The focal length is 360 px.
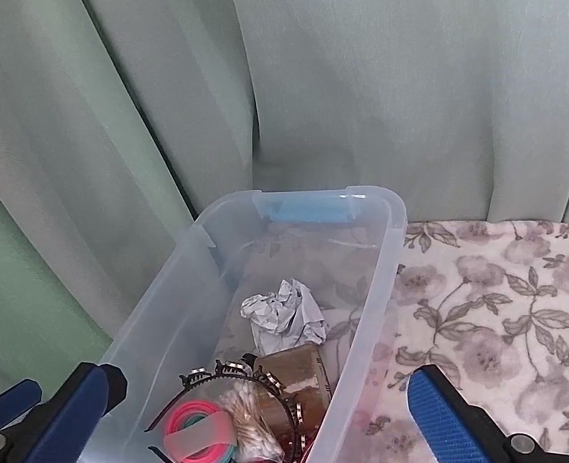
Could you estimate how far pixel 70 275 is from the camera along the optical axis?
298 millimetres

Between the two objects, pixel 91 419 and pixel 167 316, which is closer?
pixel 91 419

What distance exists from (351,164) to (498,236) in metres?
0.205

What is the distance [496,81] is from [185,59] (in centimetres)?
30.1

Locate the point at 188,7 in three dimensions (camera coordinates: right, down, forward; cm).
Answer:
(-8.5, -21.5, 28.6)

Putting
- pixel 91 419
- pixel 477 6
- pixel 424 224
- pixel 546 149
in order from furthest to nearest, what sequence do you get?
pixel 424 224 > pixel 546 149 > pixel 477 6 > pixel 91 419

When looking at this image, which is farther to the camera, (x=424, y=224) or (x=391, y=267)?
(x=424, y=224)

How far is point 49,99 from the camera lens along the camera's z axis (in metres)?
0.254

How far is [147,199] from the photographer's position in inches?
14.18

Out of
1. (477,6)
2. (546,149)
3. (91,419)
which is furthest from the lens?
(546,149)

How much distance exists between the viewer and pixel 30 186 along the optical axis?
25.6 cm

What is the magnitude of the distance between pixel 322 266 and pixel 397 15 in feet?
0.833

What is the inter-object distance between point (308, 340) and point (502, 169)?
0.275 m

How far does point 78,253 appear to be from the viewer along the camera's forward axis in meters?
0.307

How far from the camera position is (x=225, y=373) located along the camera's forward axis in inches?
10.85

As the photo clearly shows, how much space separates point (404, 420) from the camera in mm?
286

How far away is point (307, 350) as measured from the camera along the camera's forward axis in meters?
0.305

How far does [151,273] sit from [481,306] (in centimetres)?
36.5

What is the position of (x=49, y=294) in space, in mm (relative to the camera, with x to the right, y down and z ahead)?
(-254, 66, 326)

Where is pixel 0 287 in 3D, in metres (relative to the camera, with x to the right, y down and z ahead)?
(-0.283, 0.051, 0.275)

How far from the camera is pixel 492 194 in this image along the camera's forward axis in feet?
1.229

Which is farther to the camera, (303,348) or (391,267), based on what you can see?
(303,348)
